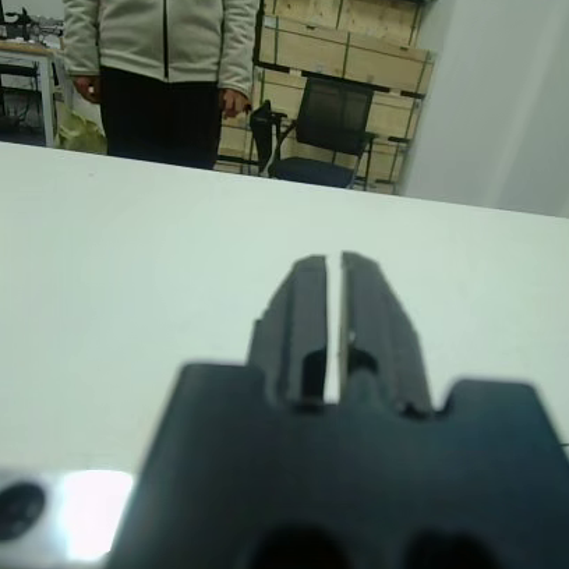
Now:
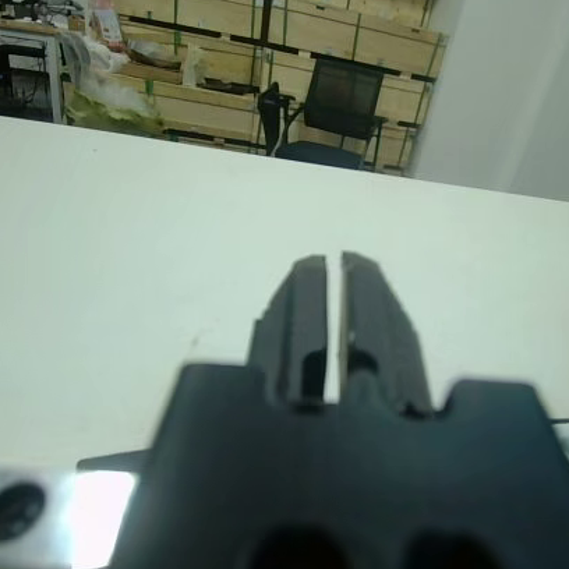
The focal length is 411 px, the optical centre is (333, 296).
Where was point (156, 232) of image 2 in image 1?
[151, 255]
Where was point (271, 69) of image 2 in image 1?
[262, 87]
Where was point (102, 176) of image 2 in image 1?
[96, 198]
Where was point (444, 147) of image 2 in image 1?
[434, 161]
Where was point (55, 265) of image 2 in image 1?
[49, 292]
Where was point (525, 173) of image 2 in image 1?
[514, 186]
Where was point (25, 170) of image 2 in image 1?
[18, 194]
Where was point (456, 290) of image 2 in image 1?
[451, 309]
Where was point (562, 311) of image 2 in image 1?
[556, 328]
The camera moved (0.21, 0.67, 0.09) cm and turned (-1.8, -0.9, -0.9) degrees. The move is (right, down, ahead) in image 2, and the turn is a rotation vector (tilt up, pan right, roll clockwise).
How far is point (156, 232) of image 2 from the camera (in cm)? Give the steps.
In image 1: (151, 255)
Lens distortion: small
With the camera's turn undone = (151, 255) rotated by (1.8, 0.9, 0.9) degrees = (159, 239)
Disparity in y = 239 - 232 = 7 px, too small to triangulate
Depth: about 35.9 cm
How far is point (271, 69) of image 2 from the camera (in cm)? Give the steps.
In image 1: (262, 87)
Lens distortion: small
With the camera's turn undone = (262, 87) rotated by (1.8, 0.9, 0.9) degrees = (271, 70)
Disparity in y = 70 - 69 = 1 px, too small to triangulate
Depth: about 227.4 cm
